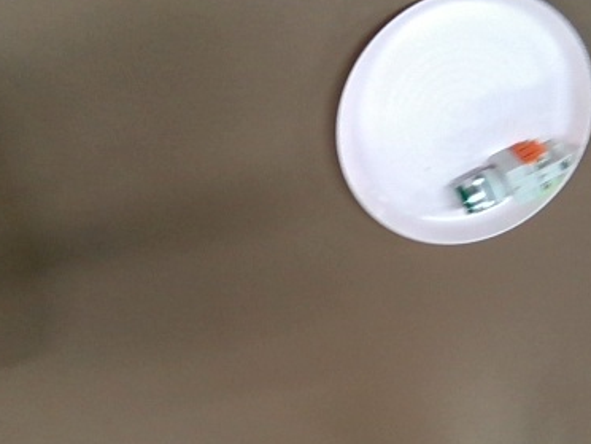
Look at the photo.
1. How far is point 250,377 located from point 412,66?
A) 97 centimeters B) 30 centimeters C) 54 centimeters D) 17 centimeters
B
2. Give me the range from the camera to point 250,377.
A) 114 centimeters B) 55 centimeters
B
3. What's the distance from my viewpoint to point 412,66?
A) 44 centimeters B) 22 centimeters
A
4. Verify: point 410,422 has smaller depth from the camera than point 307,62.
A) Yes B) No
B
